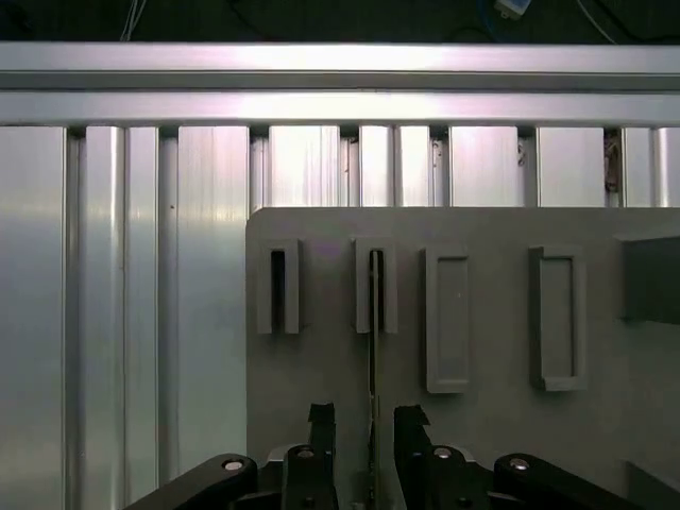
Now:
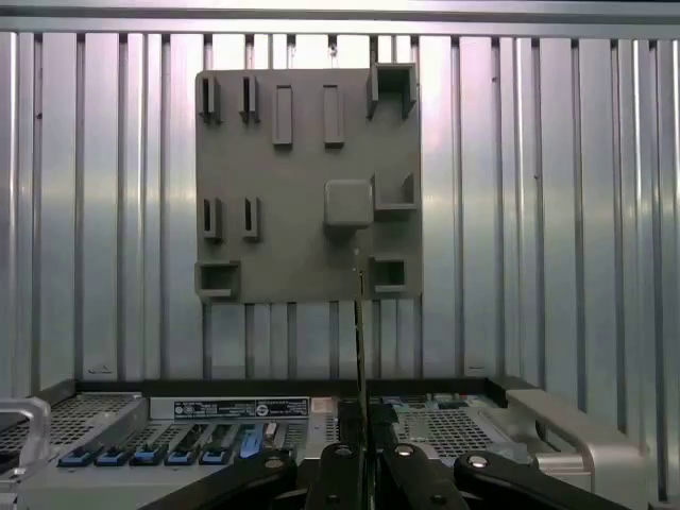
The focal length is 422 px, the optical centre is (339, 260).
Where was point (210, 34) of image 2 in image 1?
[265, 124]
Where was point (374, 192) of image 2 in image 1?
out of view
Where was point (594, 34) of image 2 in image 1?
out of view
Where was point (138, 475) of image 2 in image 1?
out of view
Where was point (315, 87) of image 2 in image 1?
[505, 249]
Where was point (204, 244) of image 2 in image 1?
out of view
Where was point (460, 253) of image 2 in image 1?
out of view
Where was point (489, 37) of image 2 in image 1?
out of view
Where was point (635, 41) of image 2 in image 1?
out of view
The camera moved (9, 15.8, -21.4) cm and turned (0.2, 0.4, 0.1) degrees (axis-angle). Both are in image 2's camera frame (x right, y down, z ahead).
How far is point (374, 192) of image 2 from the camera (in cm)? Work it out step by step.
Match in image 1: out of view, so can't triangulate
Depth by eye ≈ 36.7 cm
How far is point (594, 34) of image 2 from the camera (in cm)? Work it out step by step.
Match in image 1: out of view, so can't triangulate
Depth by eye ≈ 41.0 cm
